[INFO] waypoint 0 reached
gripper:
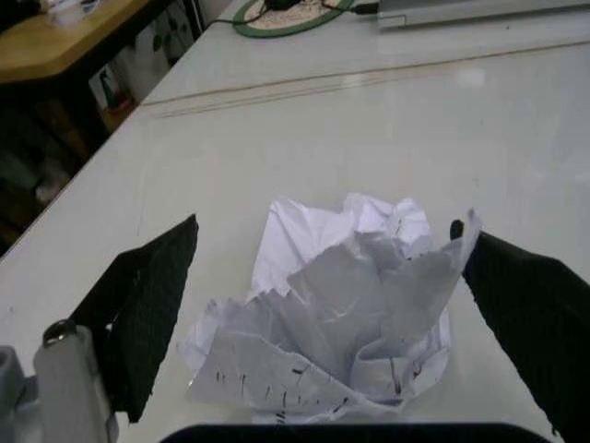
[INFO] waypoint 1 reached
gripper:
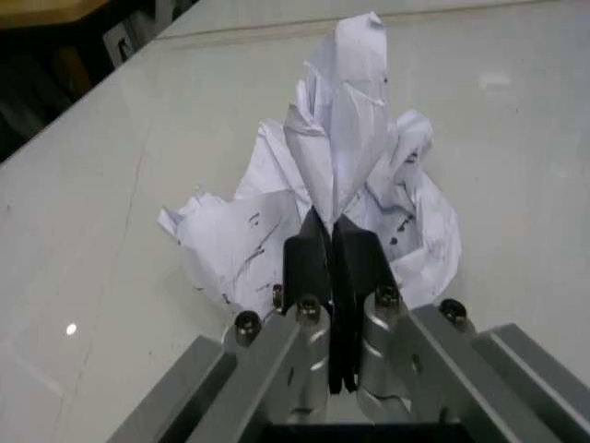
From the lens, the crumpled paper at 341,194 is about 13 centimeters away.
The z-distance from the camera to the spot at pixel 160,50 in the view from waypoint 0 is 224 centimeters.
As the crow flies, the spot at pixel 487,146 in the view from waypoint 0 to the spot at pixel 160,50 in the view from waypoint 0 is 250 centimeters.
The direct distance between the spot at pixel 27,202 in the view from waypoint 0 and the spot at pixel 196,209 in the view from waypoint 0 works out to 182 centimeters.
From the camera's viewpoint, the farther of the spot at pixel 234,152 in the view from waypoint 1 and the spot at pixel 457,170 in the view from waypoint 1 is the spot at pixel 234,152 in the view from waypoint 1.
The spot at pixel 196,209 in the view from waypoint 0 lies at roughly 26 centimeters from the camera.
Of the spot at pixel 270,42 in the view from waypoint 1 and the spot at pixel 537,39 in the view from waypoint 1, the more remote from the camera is the spot at pixel 270,42 in the view from waypoint 1.
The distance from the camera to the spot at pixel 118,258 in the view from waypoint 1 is 19 centimeters.
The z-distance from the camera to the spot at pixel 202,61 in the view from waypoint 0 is 46 centimeters.
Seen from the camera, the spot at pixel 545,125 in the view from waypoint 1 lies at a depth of 20 centimeters.
